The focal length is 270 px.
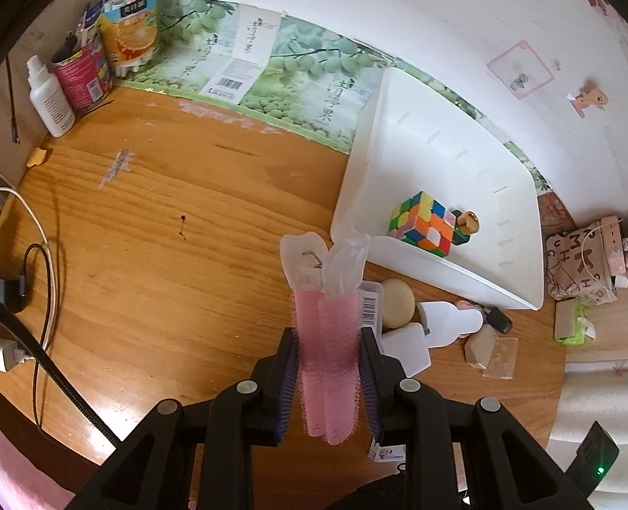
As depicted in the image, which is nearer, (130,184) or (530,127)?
(130,184)

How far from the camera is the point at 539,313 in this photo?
1.323 feet

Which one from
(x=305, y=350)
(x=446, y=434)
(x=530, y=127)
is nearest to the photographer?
(x=446, y=434)

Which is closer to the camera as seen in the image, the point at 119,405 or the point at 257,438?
the point at 257,438

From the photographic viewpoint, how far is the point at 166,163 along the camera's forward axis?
0.251 meters

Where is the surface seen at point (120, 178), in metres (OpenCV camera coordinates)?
(-0.216, -0.087, 0.231)

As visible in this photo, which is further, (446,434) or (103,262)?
(103,262)

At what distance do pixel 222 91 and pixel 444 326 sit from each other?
1.340ft

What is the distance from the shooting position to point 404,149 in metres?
0.355

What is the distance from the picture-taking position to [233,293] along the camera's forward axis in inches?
9.68

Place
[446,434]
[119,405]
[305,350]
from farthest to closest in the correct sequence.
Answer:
[119,405] > [305,350] > [446,434]

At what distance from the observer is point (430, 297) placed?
313 millimetres

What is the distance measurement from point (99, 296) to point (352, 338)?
9.85 inches

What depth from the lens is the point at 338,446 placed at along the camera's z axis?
237mm

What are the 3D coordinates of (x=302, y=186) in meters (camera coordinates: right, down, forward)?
(-0.013, -0.077, 0.293)

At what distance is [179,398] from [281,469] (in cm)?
13.1

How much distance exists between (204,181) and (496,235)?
1.489ft

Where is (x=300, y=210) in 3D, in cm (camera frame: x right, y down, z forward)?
(-1.5, -4.8, 28.6)

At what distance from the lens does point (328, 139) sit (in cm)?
31.9

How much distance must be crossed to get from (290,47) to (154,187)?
25.3 cm

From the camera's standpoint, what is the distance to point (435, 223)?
0.266 m

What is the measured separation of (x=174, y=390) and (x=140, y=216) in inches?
6.94

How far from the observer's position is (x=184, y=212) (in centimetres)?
24.7
